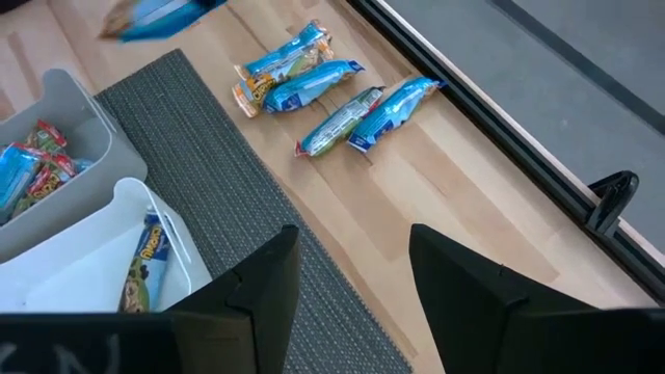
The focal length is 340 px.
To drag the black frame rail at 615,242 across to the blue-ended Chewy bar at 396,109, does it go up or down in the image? Up.
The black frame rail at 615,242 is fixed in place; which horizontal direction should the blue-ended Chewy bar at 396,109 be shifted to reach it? Right.
